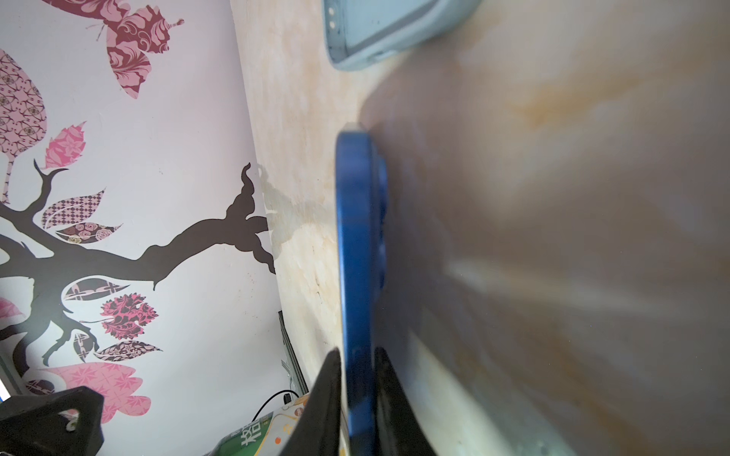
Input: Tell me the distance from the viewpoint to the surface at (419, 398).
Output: 4.3 inches
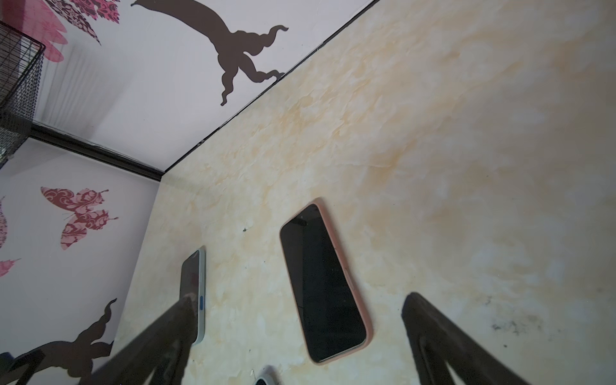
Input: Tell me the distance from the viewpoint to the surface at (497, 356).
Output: 5.7 inches
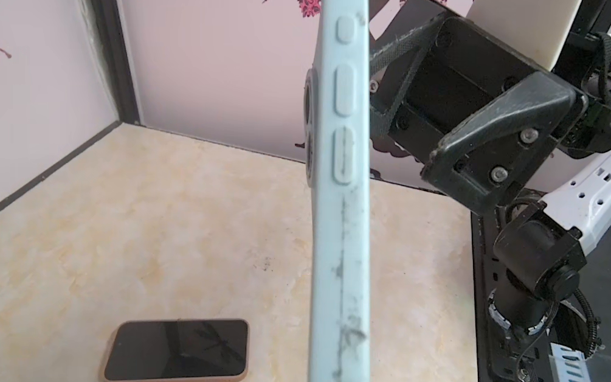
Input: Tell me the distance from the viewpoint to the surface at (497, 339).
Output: 19.0 inches
